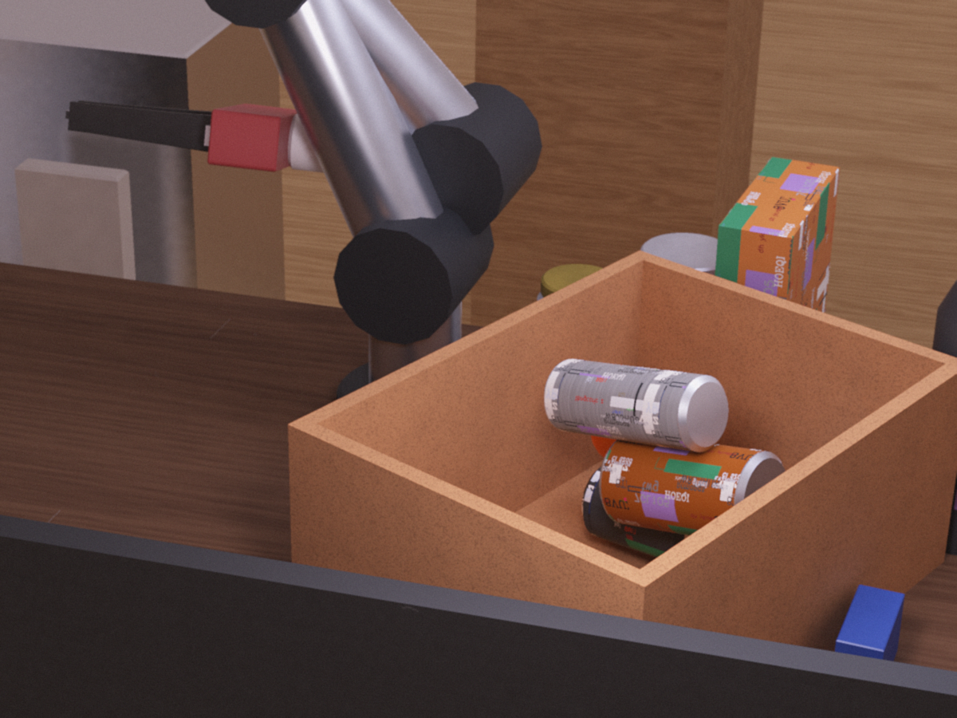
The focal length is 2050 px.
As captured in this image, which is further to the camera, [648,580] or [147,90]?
[147,90]

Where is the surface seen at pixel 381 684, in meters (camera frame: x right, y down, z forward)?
(-0.051, 0.170, 1.075)

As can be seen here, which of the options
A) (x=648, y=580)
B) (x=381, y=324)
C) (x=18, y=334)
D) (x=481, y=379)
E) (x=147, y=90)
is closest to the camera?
(x=648, y=580)

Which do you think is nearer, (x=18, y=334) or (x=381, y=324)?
(x=381, y=324)

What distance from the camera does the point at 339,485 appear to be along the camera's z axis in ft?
4.513

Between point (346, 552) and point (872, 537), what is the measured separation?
1.224 feet

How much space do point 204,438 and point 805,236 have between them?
0.525m

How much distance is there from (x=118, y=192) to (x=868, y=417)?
4.856 feet

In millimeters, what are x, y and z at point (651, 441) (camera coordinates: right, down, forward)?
(120, 57, 1421)

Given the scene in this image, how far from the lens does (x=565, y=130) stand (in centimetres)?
353.9

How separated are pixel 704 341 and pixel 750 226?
0.098 metres

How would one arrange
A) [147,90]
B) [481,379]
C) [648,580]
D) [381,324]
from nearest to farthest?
1. [648,580]
2. [481,379]
3. [381,324]
4. [147,90]

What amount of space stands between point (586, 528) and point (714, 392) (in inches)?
9.14

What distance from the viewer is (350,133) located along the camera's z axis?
63.30 inches

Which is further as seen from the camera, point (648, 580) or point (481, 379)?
point (481, 379)

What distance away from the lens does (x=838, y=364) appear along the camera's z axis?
1.553 metres

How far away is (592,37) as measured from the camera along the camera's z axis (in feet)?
11.331

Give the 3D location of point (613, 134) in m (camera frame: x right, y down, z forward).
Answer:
(0.232, -0.385, 3.519)

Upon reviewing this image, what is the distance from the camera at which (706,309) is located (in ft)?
5.316

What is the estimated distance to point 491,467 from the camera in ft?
5.153

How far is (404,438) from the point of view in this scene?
4.835 feet

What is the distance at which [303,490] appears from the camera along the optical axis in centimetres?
140.3

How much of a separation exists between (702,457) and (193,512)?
0.431 metres
